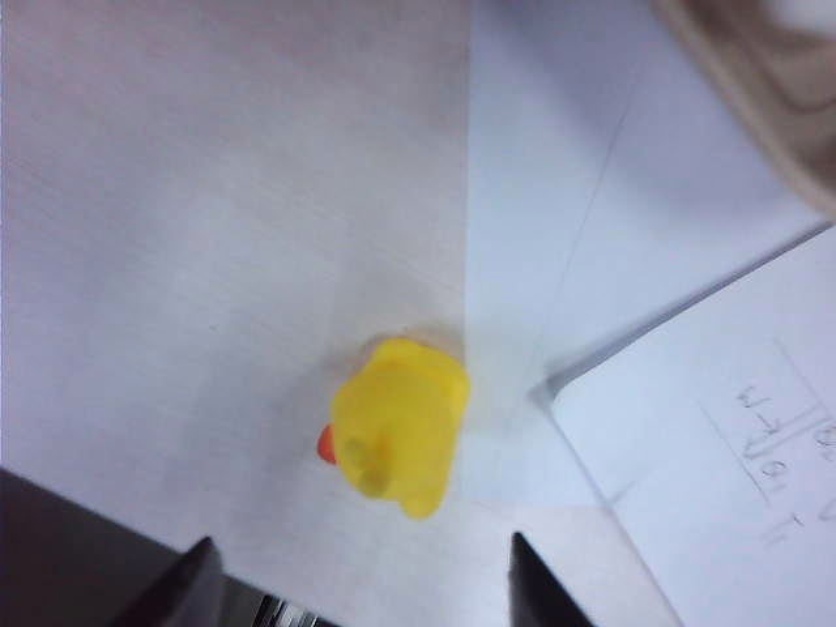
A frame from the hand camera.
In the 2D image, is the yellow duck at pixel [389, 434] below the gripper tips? No.
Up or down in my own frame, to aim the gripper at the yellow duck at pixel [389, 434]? Down.
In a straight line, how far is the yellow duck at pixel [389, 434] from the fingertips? 5.8 centimeters.
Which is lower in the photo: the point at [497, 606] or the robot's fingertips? The point at [497, 606].
